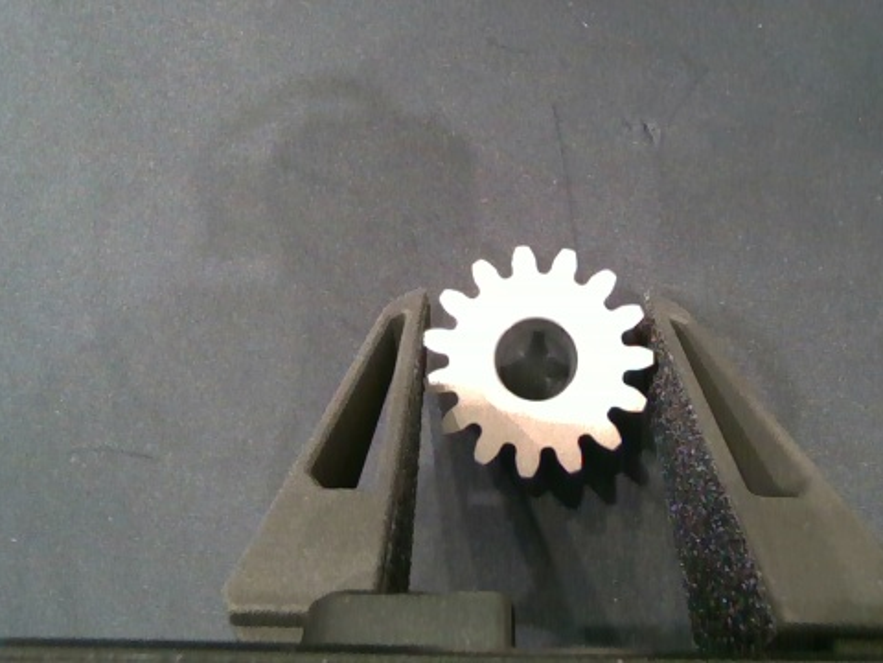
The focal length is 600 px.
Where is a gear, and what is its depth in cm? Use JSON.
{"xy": [541, 358], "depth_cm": 13.4}
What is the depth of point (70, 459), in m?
0.141
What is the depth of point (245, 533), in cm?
13.6
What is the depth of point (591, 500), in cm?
13.1
